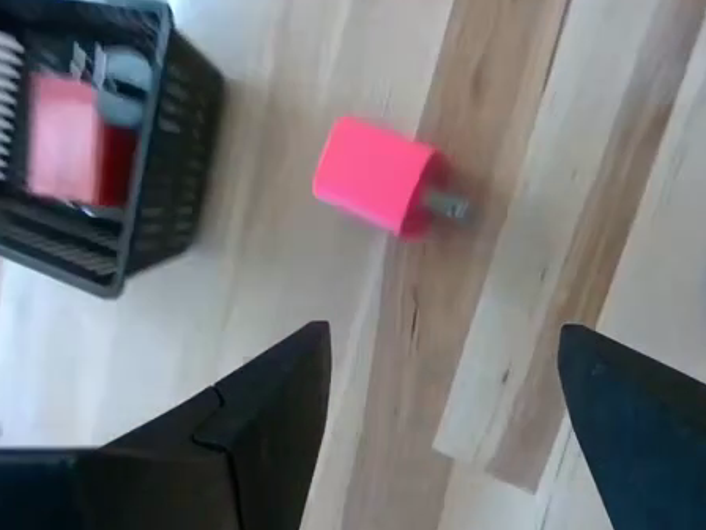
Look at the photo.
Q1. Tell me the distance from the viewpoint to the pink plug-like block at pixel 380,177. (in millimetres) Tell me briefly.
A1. The z-distance from the camera to the pink plug-like block at pixel 380,177 is 179 mm.

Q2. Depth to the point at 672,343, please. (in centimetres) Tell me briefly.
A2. From the lens, the point at 672,343 is about 17 cm away.

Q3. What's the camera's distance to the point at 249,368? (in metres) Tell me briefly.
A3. From the viewpoint of this photo, the point at 249,368 is 0.09 m away.

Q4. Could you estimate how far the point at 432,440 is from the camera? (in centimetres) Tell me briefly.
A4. The camera is separated from the point at 432,440 by 21 cm.

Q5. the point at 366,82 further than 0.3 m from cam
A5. no

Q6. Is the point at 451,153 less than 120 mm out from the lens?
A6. no

